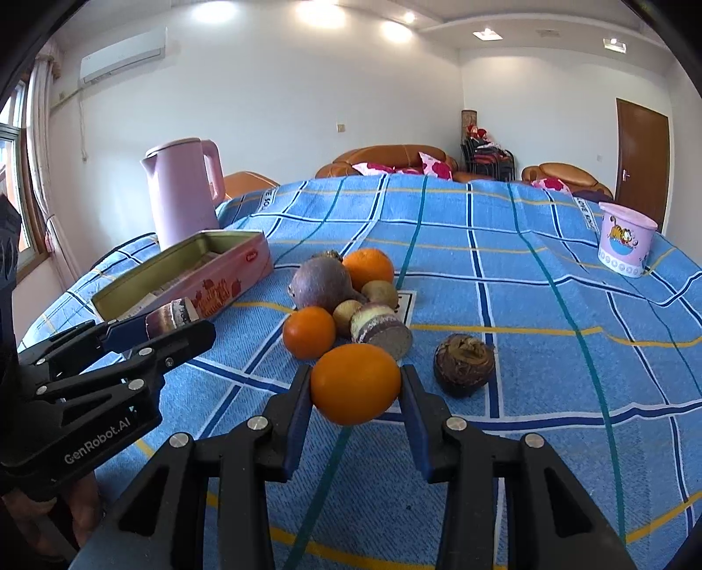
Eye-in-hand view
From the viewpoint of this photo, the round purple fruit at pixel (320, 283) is 189 mm away.
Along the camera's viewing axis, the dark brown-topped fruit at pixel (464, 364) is 135 mm out.
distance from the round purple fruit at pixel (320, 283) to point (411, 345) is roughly 76 mm
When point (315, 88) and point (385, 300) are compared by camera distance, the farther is point (315, 88).
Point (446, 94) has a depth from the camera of 3018 mm.
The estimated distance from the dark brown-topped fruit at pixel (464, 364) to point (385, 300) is 84 mm.
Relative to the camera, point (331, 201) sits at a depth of 456 mm.
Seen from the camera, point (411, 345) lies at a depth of 179 mm.
